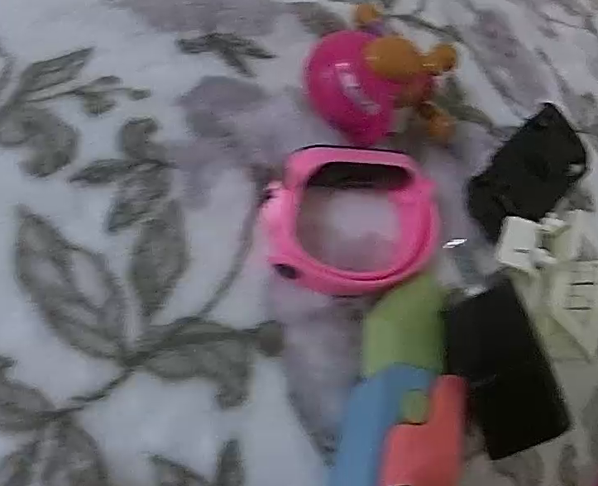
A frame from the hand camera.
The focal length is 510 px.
Input: How much distance separates the camera from the surface at (59, 83)? Give it in m. Digits only.
Output: 0.167
Input: Of the surface at (385, 123) and the surface at (98, 388), is the latter farther from the camera? Yes or no?
Output: No.
Input: Need to know if the surface at (59, 226) is further from the camera than the surface at (96, 3). Yes or no?
Output: No.
Input: I want to know how far the surface at (272, 451) is from the surface at (96, 3). Give it in m. Digits only.
Output: 0.186
Input: For this image, determine the depth of the surface at (272, 451). Give it in m. Digits only.
Output: 0.145
Input: Taking depth into account, what's the distance between the surface at (98, 388) and the surface at (57, 333)? Give it in m. Digits only.
Output: 0.021
Input: Estimate the distance between the camera and the surface at (57, 333). Give it in m. Digits only.
Output: 0.135
